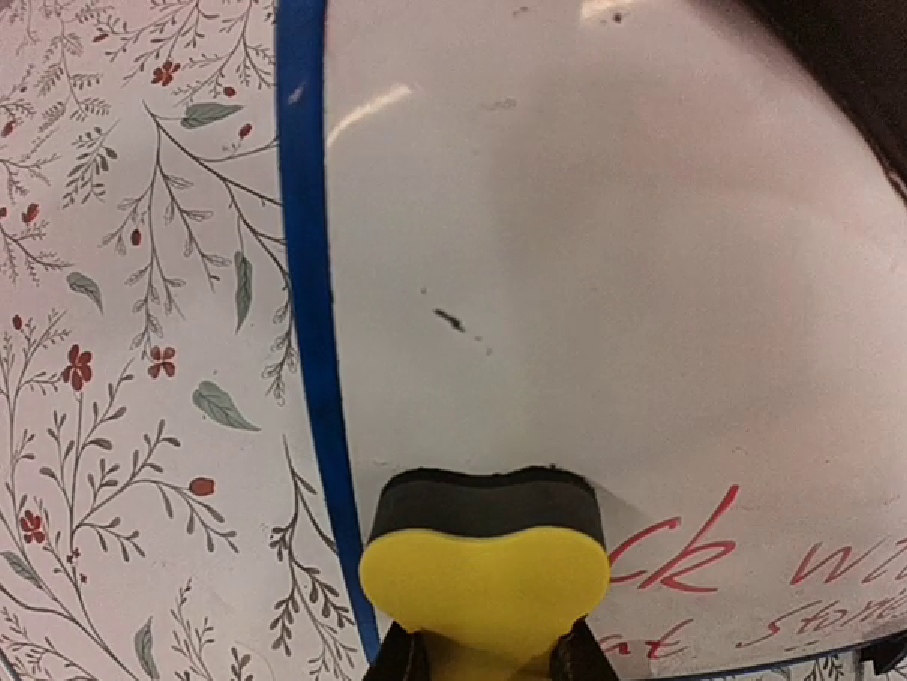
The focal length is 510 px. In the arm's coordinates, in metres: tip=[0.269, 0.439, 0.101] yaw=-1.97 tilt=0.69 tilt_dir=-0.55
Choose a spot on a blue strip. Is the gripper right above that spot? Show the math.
Blue strip: at (318, 306)
Spot straight below the gripper: (489, 620)
Offset right in the image ≈ -0.027 m
Offset up in the image ≈ 0.051 m
Image right, in the arm's axes = (cos(yaw), sin(yaw)) = (cos(-1.97), sin(-1.97)) = (-0.389, -0.921)
Image up, in the arm's axes = (-sin(yaw), cos(yaw)) = (0.921, -0.389)
Move = offset right * image right + offset up * image up = -0.027 * (-0.389, -0.921) + 0.051 * (0.921, -0.389) = (0.057, 0.005) m
New position = tip + move = (0.269, 0.439) + (0.057, 0.005) = (0.326, 0.444) m
Distance to move = sqrt(0.057^2 + 0.005^2) = 0.057 m
Lined up (within 0.02 m)? 0.057 >= 0.02, so no
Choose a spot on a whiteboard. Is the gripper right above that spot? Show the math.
Whiteboard: at (627, 263)
Spot straight below the gripper: (489, 620)
Offset right in the image ≈ 0.012 m
Offset up in the image ≈ 0.054 m
Image right, in the arm's axes = (cos(yaw), sin(yaw)) = (cos(-1.97), sin(-1.97)) = (-0.389, -0.921)
Image up, in the arm's axes = (-sin(yaw), cos(yaw)) = (0.921, -0.389)
Move = offset right * image right + offset up * image up = 0.012 * (-0.389, -0.921) + 0.054 * (0.921, -0.389) = (0.045, -0.032) m
New position = tip + move = (0.269, 0.439) + (0.045, -0.032) = (0.314, 0.407) m
Distance to move = sqrt(0.045^2 + (-0.032)^2) = 0.055 m
Lined up (within 0.02 m)? 0.055 >= 0.02, so no
